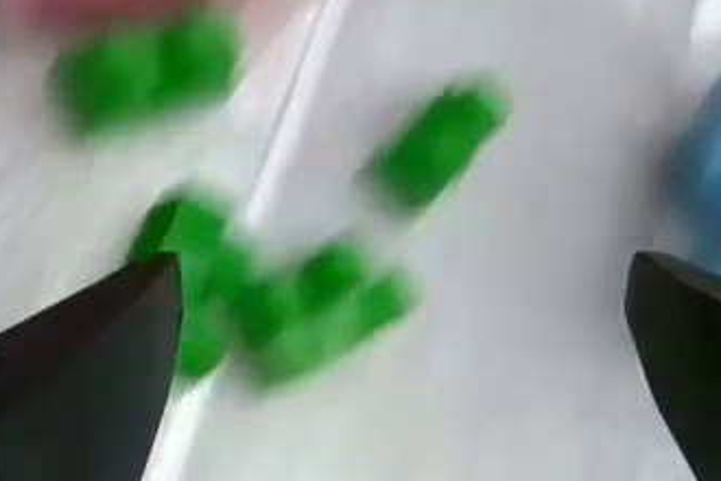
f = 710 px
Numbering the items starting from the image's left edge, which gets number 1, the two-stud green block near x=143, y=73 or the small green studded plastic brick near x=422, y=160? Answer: the two-stud green block
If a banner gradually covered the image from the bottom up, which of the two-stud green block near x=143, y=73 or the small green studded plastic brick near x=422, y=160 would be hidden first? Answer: the small green studded plastic brick
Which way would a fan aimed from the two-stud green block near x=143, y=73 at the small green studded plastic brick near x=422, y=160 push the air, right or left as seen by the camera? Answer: right
